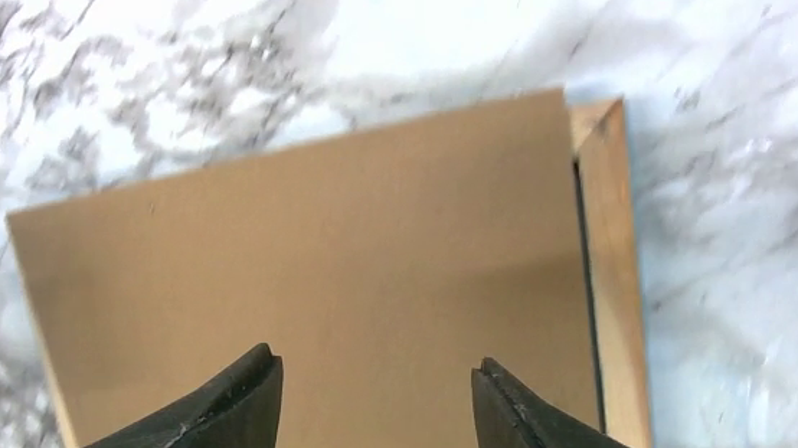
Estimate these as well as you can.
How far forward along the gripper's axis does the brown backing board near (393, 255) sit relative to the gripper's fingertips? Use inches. 3.0
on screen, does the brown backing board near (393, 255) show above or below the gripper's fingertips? above
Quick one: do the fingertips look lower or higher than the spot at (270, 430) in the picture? higher
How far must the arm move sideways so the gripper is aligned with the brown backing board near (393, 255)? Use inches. 0.2 to the right
